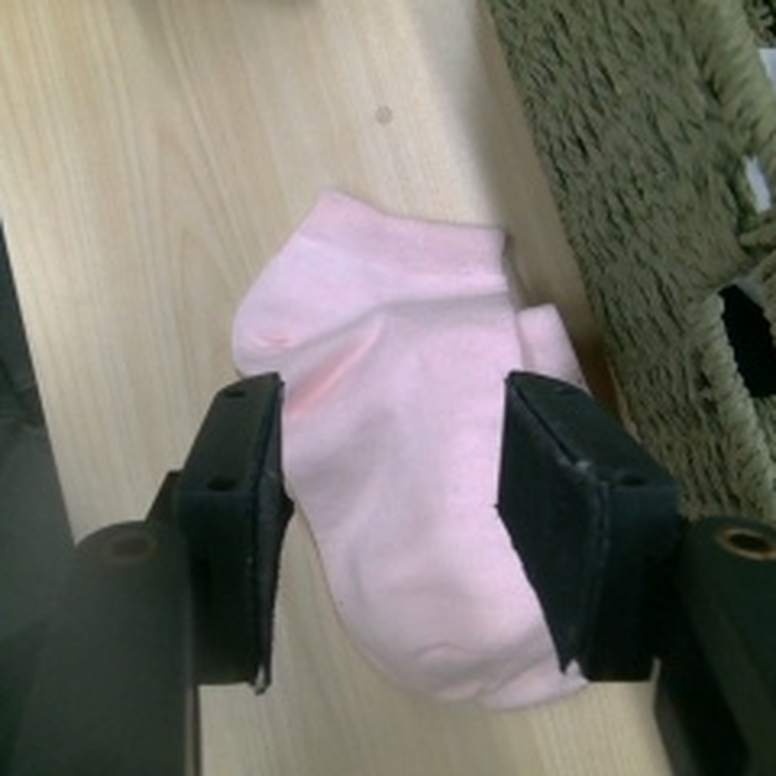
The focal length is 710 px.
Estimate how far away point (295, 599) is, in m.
0.237
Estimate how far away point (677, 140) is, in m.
0.139
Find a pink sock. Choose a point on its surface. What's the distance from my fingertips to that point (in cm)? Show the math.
Where the fingertips would meet: at (387, 428), depth ≈ 11.2 cm
Pink sock: at (392, 334), depth ≈ 21.3 cm
Ahead = object depth − fingertip depth = 21.3 − 11.2 = 10.1 cm
Right of the fingertips ≈ 1.0 cm
Down from the fingertips ≈ -2.2 cm
Total distance = √(ahead² + right² + down²) = √(10.1² + 1.0² + (-2.2)²) = 10.4 cm
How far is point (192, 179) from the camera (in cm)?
25.8
